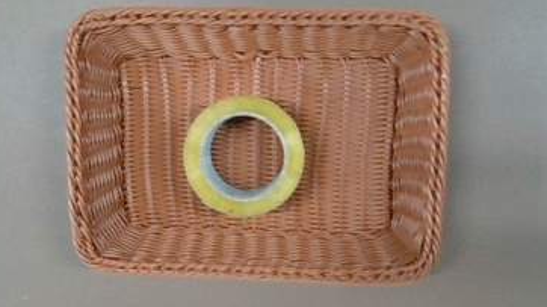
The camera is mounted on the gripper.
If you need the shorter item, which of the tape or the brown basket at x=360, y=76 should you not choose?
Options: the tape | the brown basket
the brown basket
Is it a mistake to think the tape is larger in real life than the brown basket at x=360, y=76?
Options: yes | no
yes
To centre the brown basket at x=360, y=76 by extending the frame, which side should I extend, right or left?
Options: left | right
right
